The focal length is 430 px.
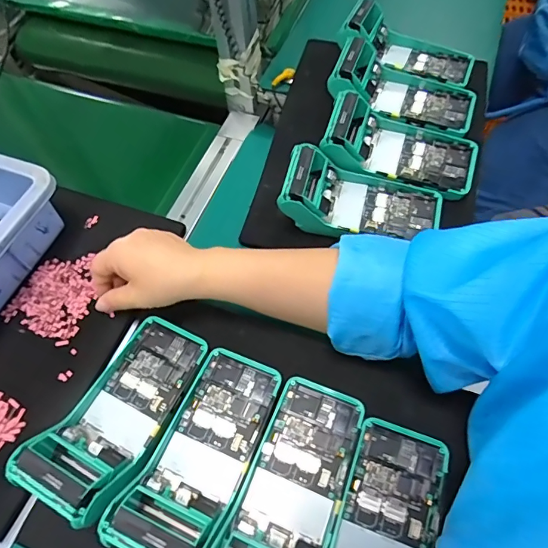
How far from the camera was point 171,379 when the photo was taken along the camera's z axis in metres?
0.395

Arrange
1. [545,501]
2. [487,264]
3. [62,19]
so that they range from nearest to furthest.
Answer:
[545,501] < [487,264] < [62,19]

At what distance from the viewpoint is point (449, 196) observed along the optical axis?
0.475m

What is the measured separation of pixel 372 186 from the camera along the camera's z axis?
19.22 inches

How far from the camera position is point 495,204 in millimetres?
831

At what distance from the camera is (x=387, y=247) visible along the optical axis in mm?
374

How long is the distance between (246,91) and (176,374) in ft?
1.253

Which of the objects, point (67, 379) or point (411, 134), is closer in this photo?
point (67, 379)

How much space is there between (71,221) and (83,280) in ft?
0.283

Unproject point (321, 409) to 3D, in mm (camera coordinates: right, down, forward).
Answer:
(42, 120, 378)

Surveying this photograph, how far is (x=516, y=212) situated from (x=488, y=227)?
0.601 meters

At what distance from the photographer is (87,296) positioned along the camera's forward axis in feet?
1.489

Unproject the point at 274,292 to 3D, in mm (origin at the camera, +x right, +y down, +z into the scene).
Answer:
(1, 16, 381)

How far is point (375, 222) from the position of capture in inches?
18.37

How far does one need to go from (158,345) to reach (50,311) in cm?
13.0

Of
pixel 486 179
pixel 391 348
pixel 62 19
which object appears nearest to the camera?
pixel 391 348

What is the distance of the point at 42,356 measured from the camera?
42.4 cm

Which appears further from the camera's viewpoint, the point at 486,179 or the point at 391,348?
the point at 486,179

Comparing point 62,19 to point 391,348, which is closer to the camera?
point 391,348

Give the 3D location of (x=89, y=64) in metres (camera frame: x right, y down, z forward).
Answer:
(-0.302, -0.342, 0.698)

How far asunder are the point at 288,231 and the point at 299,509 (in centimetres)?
27.9

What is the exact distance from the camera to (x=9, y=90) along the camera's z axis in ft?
2.405

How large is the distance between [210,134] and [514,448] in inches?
20.46
